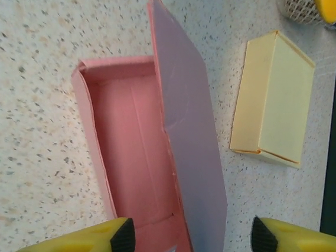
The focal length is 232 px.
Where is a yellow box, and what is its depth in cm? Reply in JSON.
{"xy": [274, 100], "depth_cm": 27.6}
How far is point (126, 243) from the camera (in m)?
0.08
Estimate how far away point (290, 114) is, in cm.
29.9
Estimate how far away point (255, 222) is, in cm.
8.8
